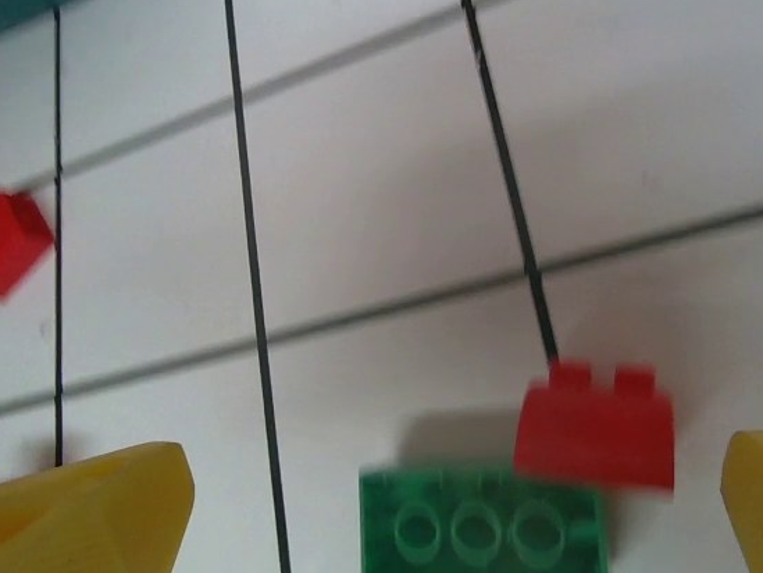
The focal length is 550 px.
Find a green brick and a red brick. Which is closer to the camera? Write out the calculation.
Green brick: pixel (482, 536), depth ≈ 14.2 cm
Red brick: pixel (595, 429), depth ≈ 11.9 cm
Compare the depths: 11.9 < 14.2
Answer: red brick
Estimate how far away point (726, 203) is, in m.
0.155
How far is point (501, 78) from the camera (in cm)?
18.6
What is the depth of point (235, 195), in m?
0.213
